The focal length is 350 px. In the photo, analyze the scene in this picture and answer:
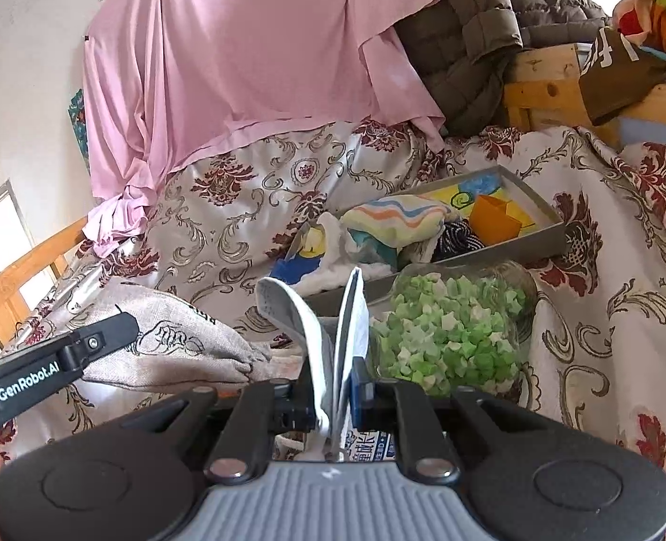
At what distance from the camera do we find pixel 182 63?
0.939 metres

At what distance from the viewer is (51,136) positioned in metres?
1.031

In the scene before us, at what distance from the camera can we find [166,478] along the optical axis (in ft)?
0.156

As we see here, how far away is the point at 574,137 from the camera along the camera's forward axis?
37.3 cm

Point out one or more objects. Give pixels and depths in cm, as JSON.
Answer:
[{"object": "white perforated insole", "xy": [309, 326], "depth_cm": 12.3}, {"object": "striped sock", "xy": [399, 220], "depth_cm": 36.4}, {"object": "grey tray", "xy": [537, 236], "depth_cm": 31.8}]

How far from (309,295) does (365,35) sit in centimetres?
71.6

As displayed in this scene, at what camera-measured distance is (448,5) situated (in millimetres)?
607

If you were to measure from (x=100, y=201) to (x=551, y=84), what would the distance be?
1419 millimetres

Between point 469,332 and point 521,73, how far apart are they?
2.141ft

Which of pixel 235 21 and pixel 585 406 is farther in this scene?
pixel 235 21

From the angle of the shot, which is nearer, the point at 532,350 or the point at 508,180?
the point at 532,350

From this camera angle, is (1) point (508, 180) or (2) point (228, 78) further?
(2) point (228, 78)

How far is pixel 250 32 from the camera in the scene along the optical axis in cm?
92.7

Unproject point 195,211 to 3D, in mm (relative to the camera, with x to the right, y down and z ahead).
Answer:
(-291, -127, 698)

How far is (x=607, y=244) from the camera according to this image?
24.0 cm

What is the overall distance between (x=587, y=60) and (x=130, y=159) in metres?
1.296

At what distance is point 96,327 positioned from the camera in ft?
0.523

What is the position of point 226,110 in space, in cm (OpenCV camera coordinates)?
(-32.8, -49.7, 97.4)
